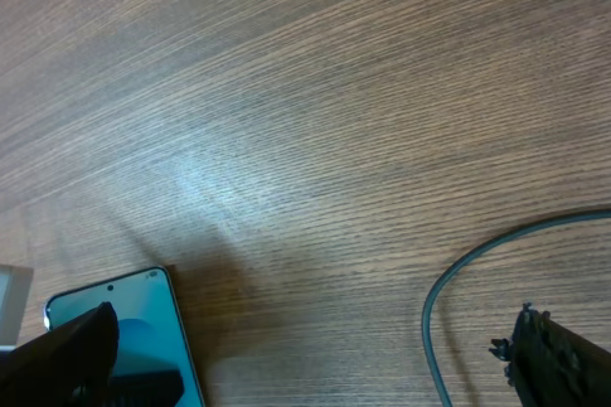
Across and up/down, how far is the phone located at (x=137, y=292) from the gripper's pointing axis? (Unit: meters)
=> Move 0.108 meters left and 0.094 meters down.
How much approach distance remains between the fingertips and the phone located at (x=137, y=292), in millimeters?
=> The phone located at (x=137, y=292) is 123 millimeters ahead.
